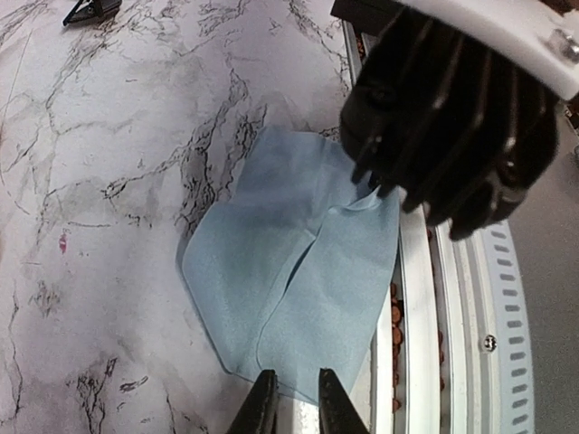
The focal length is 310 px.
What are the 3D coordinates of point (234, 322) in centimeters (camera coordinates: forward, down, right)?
(11.7, 4.0, -2.4)

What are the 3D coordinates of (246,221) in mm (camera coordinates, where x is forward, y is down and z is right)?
(136, -1, -22)

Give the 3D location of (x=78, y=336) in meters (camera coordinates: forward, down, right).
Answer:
(0.097, 0.046, -0.088)

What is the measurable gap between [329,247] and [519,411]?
163 mm

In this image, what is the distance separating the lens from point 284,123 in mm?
174

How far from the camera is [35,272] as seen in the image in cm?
10.2

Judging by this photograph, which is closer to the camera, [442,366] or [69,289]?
[69,289]

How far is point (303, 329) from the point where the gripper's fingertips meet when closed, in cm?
3.2

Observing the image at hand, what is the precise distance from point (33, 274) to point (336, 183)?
0.515 feet

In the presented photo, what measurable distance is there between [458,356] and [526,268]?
103 millimetres

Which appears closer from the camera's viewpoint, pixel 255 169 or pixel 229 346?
pixel 229 346

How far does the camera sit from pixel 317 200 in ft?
0.50

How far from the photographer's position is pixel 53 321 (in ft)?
0.32

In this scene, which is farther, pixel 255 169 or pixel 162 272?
pixel 255 169

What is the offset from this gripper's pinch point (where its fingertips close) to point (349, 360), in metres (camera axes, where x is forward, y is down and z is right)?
(0.029, 0.006, 0.022)

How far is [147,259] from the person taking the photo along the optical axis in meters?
0.12

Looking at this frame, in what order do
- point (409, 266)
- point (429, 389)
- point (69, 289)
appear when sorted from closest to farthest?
point (69, 289), point (429, 389), point (409, 266)

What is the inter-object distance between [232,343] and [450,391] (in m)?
0.12

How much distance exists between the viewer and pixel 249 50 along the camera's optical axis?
0.664 ft

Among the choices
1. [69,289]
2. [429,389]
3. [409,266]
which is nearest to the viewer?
[69,289]

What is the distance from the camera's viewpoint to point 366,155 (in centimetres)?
4.5

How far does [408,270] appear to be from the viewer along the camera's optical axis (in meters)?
0.15

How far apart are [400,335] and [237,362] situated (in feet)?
0.27

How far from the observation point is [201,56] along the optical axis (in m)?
0.19

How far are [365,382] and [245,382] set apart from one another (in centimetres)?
5.2

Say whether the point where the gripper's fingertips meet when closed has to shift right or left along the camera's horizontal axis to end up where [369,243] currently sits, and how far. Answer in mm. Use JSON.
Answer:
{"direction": "right", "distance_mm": 36}

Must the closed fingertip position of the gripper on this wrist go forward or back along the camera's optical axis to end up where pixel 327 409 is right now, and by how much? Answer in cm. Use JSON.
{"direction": "back", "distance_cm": 2.4}
